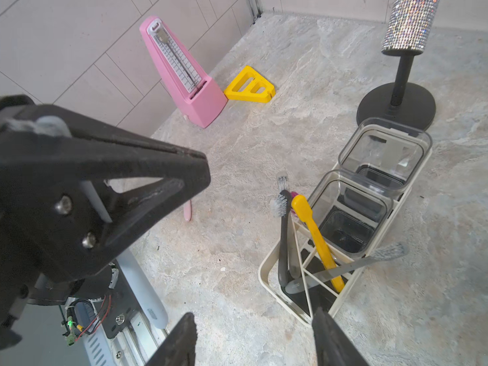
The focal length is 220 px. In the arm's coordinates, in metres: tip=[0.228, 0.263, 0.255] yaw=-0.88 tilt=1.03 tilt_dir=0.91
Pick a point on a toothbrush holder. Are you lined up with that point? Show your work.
Toothbrush holder: at (266, 277)
Where the gripper would land if lowered vertically: (318, 332)
Gap right in the picture ≈ -0.038 m
Gap up in the picture ≈ 0.046 m
Picture right, in the arm's axes = (cos(yaw), sin(yaw)) = (cos(-0.88), sin(-0.88)) = (0.637, -0.771)
Picture up, in the arm's axes = (-sin(yaw), cos(yaw)) = (0.771, 0.637)
Move = gap right · picture right + gap up · picture up = -0.038 · (0.637, -0.771) + 0.046 · (0.771, 0.637) = (0.011, 0.059) m
New position = tip + move = (0.228, 0.263) + (0.011, 0.059) = (0.239, 0.322) m
Length of the move = √(0.011² + 0.059²) = 0.060 m
Lined up (within 0.02 m)? 0.060 ≥ 0.02, so no
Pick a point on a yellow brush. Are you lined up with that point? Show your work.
Yellow brush: at (317, 240)
Where the gripper would land if lowered vertically: (318, 332)
Gap right in the picture ≈ 0.022 m
Gap up in the picture ≈ 0.069 m
Picture right, in the arm's axes = (cos(yaw), sin(yaw)) = (cos(-0.88), sin(-0.88)) = (0.637, -0.771)
Picture up, in the arm's axes = (-sin(yaw), cos(yaw)) = (0.771, 0.637)
Move = gap right · picture right + gap up · picture up = 0.022 · (0.637, -0.771) + 0.069 · (0.771, 0.637) = (0.067, 0.027) m
New position = tip + move = (0.228, 0.263) + (0.067, 0.027) = (0.295, 0.290) m
Length of the move = √(0.067² + 0.027²) = 0.072 m
Lined up (within 0.02 m)? 0.072 ≥ 0.02, so no
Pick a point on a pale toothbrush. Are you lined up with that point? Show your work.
Pale toothbrush: at (324, 275)
Where the gripper would land if lowered vertically: (318, 332)
Gap right in the picture ≈ 0.022 m
Gap up in the picture ≈ 0.049 m
Picture right, in the arm's axes = (cos(yaw), sin(yaw)) = (cos(-0.88), sin(-0.88)) = (0.637, -0.771)
Picture up, in the arm's axes = (-sin(yaw), cos(yaw)) = (0.771, 0.637)
Move = gap right · picture right + gap up · picture up = 0.022 · (0.637, -0.771) + 0.049 · (0.771, 0.637) = (0.052, 0.014) m
New position = tip + move = (0.228, 0.263) + (0.052, 0.014) = (0.280, 0.277) m
Length of the move = √(0.052² + 0.014²) = 0.054 m
Lined up (within 0.02 m)? 0.054 ≥ 0.02, so no
